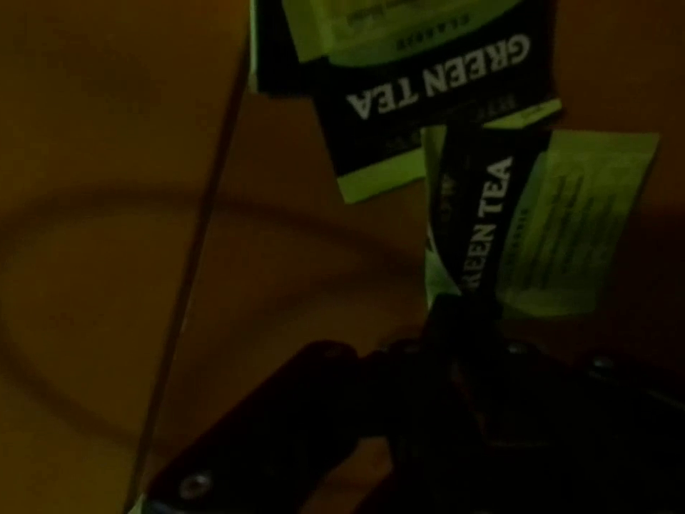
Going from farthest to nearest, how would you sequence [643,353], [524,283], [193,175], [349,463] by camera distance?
[643,353] → [524,283] → [193,175] → [349,463]

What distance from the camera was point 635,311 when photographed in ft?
0.64

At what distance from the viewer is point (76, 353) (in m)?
0.16

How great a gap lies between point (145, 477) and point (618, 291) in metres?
0.18

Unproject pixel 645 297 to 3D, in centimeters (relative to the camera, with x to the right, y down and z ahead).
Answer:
(11.4, 1.5, 19.4)

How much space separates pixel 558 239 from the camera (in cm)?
15.9

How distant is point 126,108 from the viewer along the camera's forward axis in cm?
13.1

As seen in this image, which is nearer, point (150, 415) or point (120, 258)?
point (120, 258)

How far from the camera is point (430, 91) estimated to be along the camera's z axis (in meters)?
0.14

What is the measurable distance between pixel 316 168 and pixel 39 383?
0.10m

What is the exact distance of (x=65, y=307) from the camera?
0.15 meters

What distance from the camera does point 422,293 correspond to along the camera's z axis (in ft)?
0.57

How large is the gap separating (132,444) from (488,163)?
0.14 m

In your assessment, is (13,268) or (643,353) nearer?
(13,268)

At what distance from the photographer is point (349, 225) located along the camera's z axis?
0.16 meters

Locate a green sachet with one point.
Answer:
(562, 220)

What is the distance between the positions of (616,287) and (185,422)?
16.0 centimetres

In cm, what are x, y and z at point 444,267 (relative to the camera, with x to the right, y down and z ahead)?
(3.0, 0.3, 15.6)
